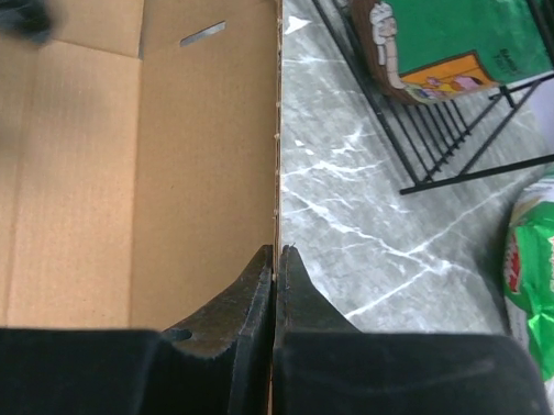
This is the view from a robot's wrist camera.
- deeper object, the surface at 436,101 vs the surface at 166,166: the surface at 436,101
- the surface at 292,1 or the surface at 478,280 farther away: the surface at 478,280
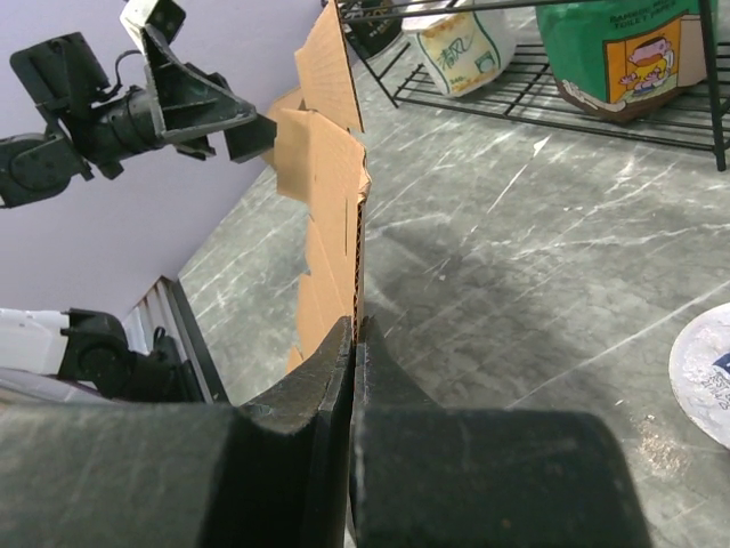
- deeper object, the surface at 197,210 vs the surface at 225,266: the surface at 197,210
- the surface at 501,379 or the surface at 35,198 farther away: the surface at 35,198
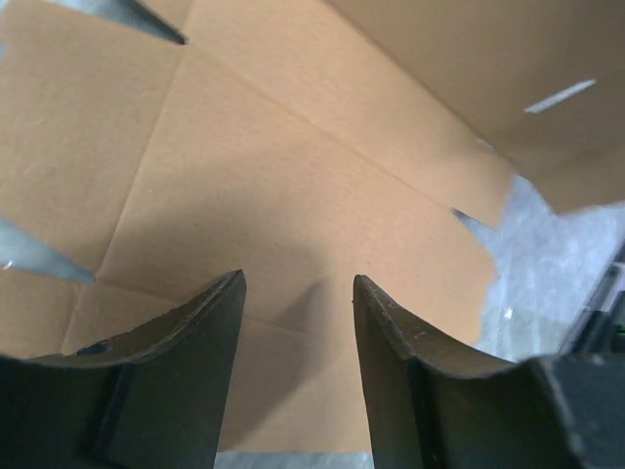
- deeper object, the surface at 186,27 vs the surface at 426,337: the surface at 186,27
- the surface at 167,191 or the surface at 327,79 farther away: the surface at 327,79
